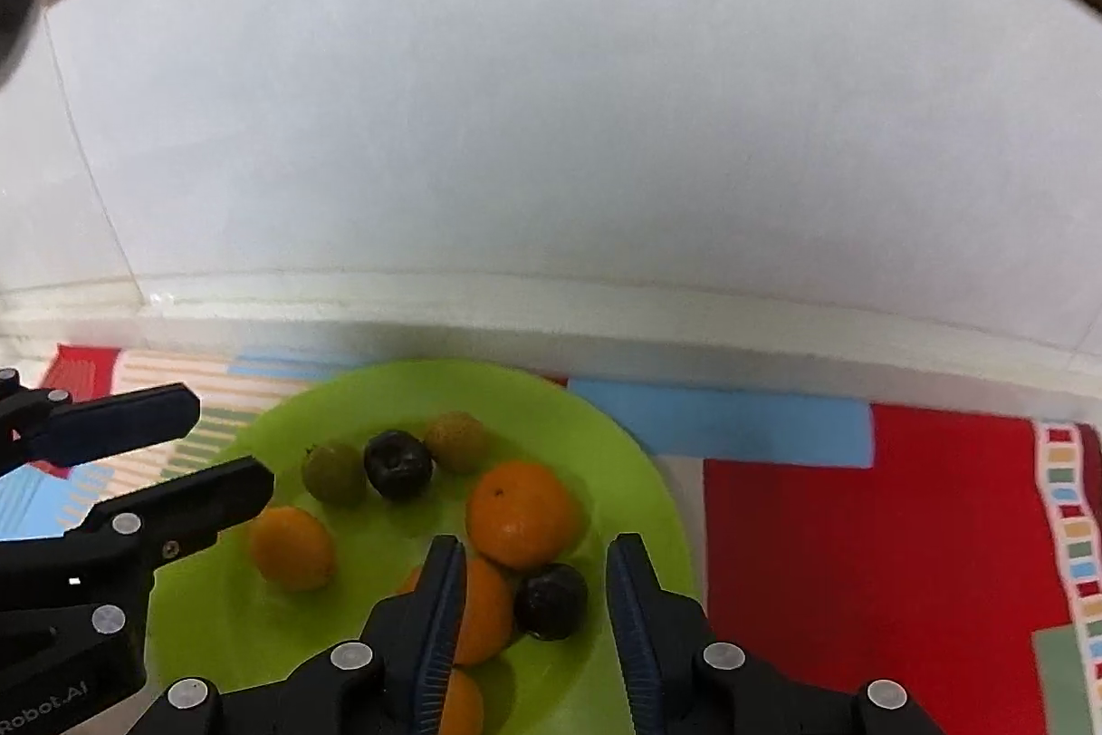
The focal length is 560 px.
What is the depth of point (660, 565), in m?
0.20
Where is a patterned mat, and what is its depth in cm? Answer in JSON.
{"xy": [889, 550], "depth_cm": 20.7}
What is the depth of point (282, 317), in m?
0.27
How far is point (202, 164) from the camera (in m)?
0.22
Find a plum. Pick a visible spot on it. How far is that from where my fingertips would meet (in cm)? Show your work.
Where the fingertips would meet: at (541, 553), depth ≈ 12.9 cm
Plum: at (550, 598), depth ≈ 18.0 cm
Ahead = object depth - fingertip depth = 18.0 - 12.9 = 5.1 cm
Right of the fingertips ≈ 0.3 cm
Down from the fingertips ≈ 3.0 cm
Total distance = sqrt(ahead^2 + right^2 + down^2) = sqrt(5.1^2 + 0.3^2 + 3.0^2) = 5.9 cm
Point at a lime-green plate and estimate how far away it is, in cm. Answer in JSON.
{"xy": [618, 449], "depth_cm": 23.2}
